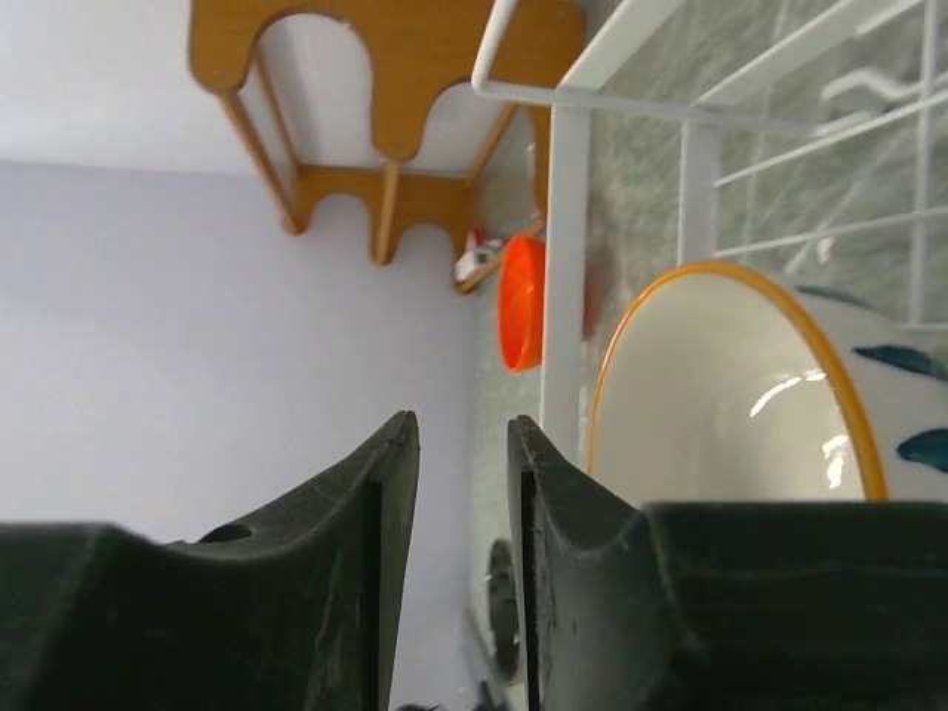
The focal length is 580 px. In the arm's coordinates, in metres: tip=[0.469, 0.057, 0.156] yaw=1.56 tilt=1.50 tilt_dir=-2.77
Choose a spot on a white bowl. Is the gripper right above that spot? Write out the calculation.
White bowl: at (751, 385)
Where the gripper would land: (700, 425)
Gap right in the image ≈ 0.016 m
Gap up in the image ≈ 0.008 m
Image right, in the arm's axes = (cos(yaw), sin(yaw)) = (cos(1.56), sin(1.56)) = (0.011, 1.000)
Image up, in the arm's axes = (-sin(yaw), cos(yaw)) = (-1.000, 0.011)
Move = gap right × image right + gap up × image up = 0.016 × (0.011, 1.000) + 0.008 × (-1.000, 0.011) = (-0.008, 0.016) m
Goal = tip + move = (0.469, 0.057) + (-0.008, 0.016) = (0.461, 0.073) m
Distance to move = √((-0.008)² + 0.016²) = 0.018 m
Lined up (within 0.02 m)? 0.018 < 0.02, so yes
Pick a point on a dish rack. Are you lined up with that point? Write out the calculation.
Dish rack: at (554, 376)
Where the gripper would land: (700, 425)
Gap right in the image ≈ -0.051 m
Gap up in the image ≈ 0.026 m
Image right, in the arm's axes = (cos(yaw), sin(yaw)) = (cos(1.56), sin(1.56)) = (0.011, 1.000)
Image up, in the arm's axes = (-sin(yaw), cos(yaw)) = (-1.000, 0.011)
Move = gap right × image right + gap up × image up = -0.051 × (0.011, 1.000) + 0.026 × (-1.000, 0.011) = (-0.027, -0.051) m
Goal = tip + move = (0.469, 0.057) + (-0.027, -0.051) = (0.442, 0.006) m
Distance to move = √((-0.027)² + (-0.051)²) = 0.058 m
Lined up (within 0.02 m)? 0.058 ≥ 0.02, so no
